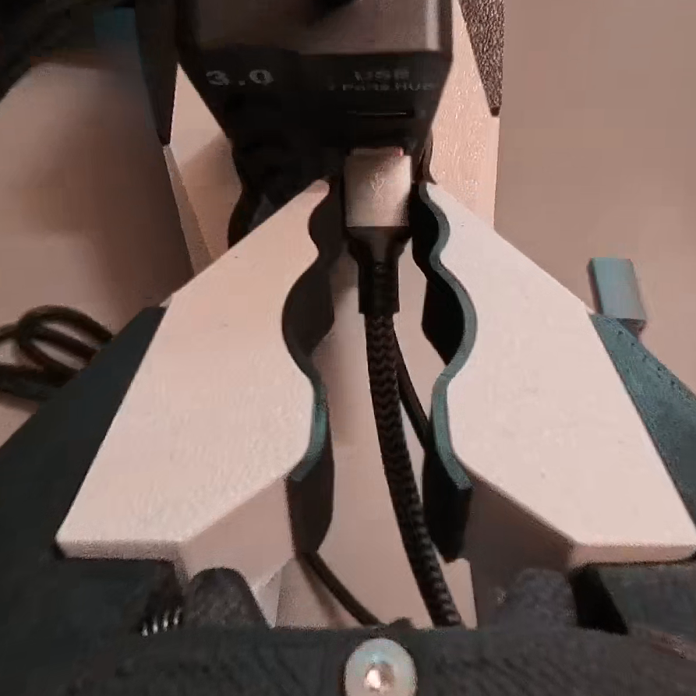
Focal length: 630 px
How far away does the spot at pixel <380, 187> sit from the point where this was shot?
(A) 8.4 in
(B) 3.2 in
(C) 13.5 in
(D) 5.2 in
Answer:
(D)
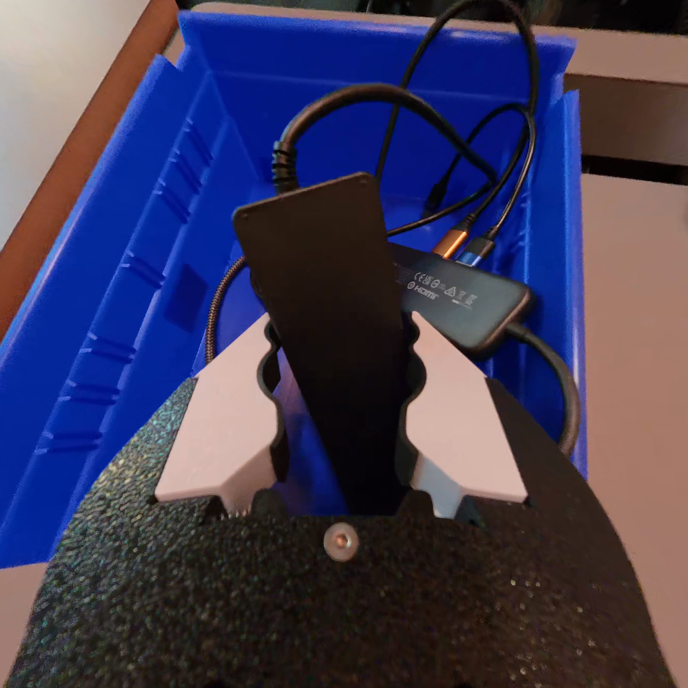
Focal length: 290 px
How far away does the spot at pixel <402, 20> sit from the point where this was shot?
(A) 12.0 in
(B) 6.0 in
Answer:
(A)
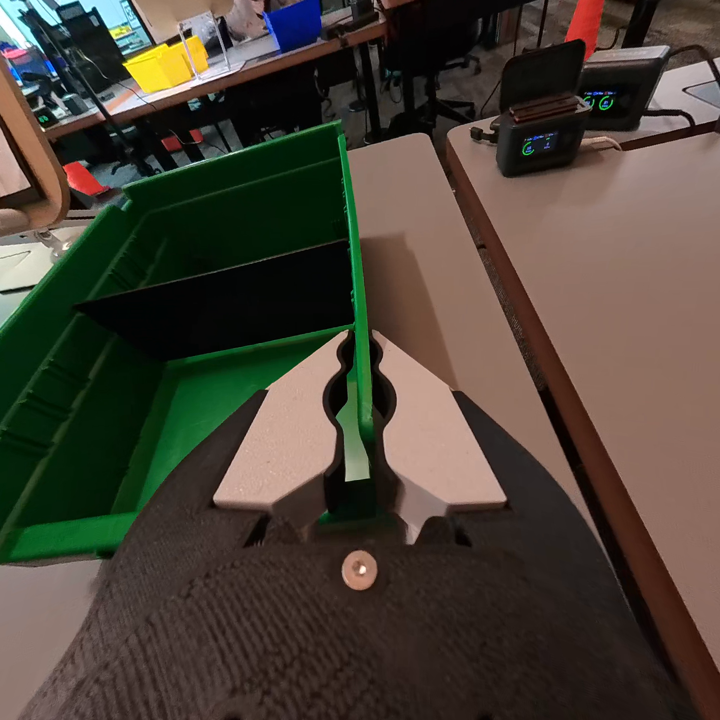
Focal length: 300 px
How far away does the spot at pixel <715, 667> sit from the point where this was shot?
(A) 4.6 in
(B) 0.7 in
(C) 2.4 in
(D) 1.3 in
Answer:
(A)
